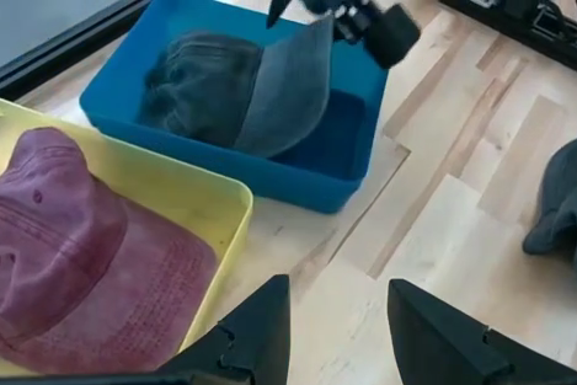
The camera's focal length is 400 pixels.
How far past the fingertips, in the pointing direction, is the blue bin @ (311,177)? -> 234 mm.
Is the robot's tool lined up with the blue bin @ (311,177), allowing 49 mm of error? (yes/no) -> Yes.
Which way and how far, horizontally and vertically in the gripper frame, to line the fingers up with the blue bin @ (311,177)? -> Left 8 mm, then down 22 mm.
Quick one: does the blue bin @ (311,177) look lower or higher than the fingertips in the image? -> Higher.
